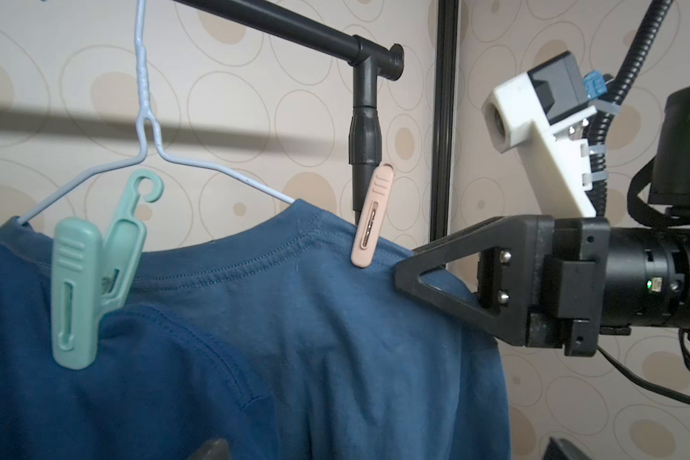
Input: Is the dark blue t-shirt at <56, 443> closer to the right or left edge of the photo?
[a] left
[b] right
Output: [a]
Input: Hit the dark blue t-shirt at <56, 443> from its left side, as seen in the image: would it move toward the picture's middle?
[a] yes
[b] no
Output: [a]
